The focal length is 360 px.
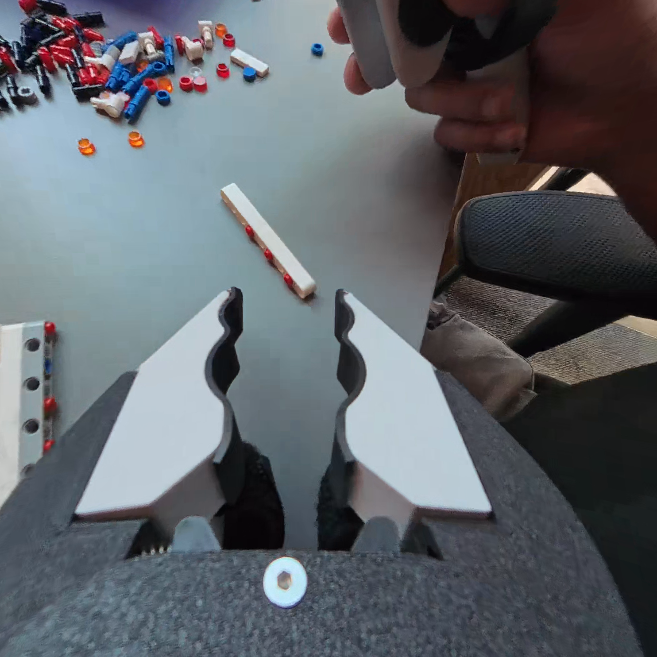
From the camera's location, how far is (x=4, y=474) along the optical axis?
114 millimetres

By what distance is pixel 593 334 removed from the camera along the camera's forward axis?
111.9 centimetres

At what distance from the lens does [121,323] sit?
0.15m

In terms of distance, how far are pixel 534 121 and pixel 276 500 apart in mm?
227

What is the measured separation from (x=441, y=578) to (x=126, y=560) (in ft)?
0.15

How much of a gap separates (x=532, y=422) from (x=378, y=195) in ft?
0.70

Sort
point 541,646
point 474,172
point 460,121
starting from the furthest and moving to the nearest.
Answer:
point 474,172, point 460,121, point 541,646

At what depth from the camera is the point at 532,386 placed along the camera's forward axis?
37.9cm

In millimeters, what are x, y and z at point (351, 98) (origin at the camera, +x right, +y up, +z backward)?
(12, 143, -227)

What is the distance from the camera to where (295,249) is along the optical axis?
0.18 metres

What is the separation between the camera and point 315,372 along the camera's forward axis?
0.528 ft

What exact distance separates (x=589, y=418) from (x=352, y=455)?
247 mm

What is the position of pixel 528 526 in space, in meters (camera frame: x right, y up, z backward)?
(0.033, -0.034, -0.064)

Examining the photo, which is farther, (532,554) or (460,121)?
(460,121)

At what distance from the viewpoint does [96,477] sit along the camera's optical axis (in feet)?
0.20

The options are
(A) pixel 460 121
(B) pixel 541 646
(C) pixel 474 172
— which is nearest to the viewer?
(B) pixel 541 646

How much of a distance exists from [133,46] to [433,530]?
0.27 meters

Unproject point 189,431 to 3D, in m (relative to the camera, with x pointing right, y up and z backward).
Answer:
(-0.031, -0.022, -0.074)

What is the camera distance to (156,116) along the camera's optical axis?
19.2 centimetres

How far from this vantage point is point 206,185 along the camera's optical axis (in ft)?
0.60

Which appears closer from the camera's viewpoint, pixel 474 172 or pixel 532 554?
pixel 532 554

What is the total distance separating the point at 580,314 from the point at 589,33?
27.6cm
